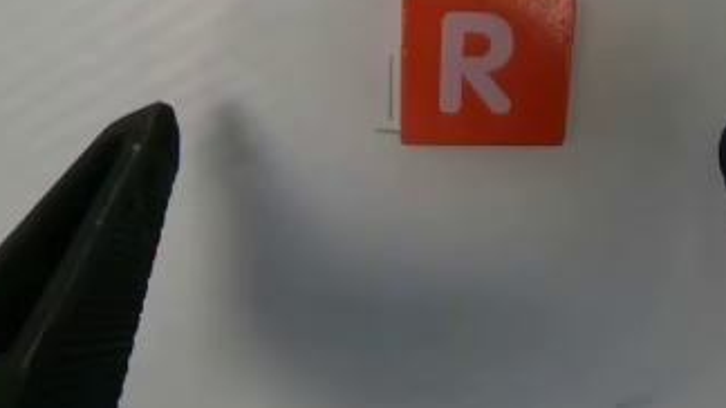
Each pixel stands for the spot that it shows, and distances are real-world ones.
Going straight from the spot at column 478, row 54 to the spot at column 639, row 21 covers 4 centimeters.
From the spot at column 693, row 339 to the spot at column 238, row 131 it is 11 centimeters.
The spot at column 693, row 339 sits 16 centimeters from the camera.
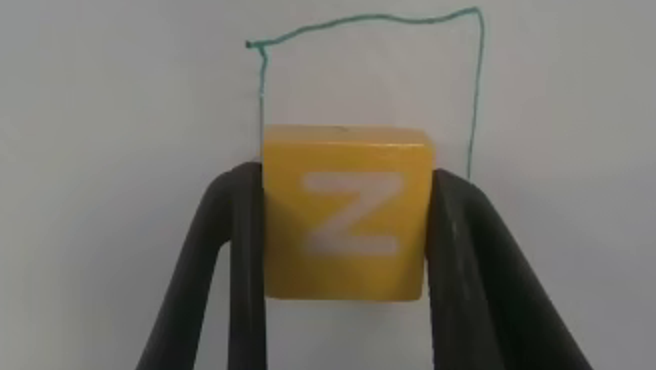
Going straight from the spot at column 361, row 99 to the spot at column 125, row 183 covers 6 centimeters.
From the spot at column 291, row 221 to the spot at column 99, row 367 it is 8 centimeters.
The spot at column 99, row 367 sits 16 centimeters from the camera.
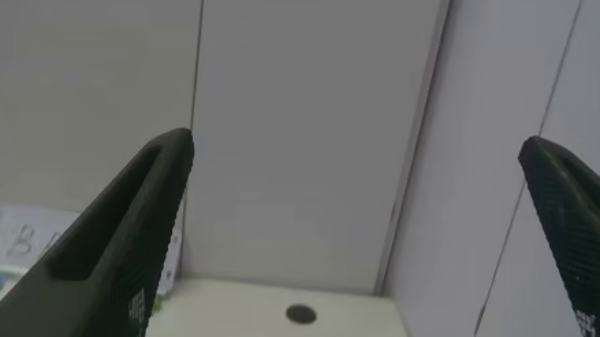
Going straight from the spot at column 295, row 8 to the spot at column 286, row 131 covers 21 centimeters.
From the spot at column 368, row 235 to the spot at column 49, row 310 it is 85 centimeters.
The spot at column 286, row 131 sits 82 centimeters from the camera.
